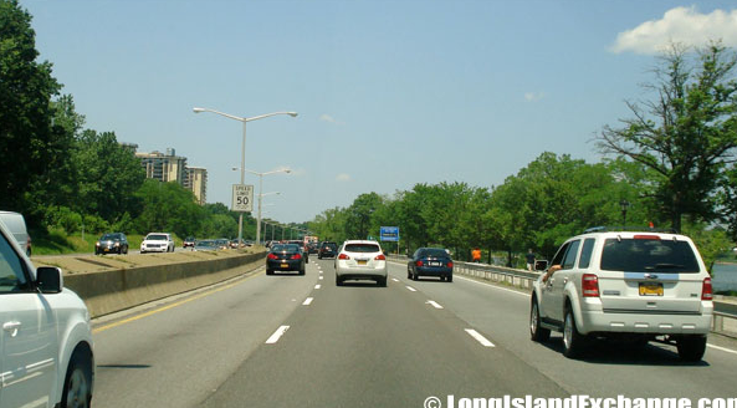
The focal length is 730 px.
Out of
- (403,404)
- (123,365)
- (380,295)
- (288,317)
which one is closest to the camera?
(403,404)

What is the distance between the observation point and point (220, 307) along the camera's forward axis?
57.2ft

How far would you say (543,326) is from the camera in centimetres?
1189

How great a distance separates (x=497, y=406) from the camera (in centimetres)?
699

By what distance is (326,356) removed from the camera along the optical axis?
9983 millimetres

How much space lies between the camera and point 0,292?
430cm

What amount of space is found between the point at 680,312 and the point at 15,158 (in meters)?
46.8

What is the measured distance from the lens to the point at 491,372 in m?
8.79

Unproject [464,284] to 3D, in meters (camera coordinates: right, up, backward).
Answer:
(4.23, -3.55, -32.44)

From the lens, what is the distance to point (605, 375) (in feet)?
29.3

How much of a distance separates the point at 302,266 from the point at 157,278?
58.7 feet

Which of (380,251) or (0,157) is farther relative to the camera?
(0,157)

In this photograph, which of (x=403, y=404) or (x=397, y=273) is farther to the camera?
(x=397, y=273)

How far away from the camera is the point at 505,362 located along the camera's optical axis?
9.62 metres

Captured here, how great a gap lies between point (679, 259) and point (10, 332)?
28.0 ft

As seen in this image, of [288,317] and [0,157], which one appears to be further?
[0,157]

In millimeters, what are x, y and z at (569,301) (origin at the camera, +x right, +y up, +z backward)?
(2862, -1387, -10417)

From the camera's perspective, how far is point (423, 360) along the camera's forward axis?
9.76 metres

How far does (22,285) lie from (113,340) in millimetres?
7000

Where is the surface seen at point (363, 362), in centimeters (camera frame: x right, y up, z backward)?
(-6, -205, -949)

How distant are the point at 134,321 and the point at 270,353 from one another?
4.92 meters

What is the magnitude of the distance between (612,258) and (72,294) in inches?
280

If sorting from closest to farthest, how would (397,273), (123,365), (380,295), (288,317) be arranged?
1. (123,365)
2. (288,317)
3. (380,295)
4. (397,273)
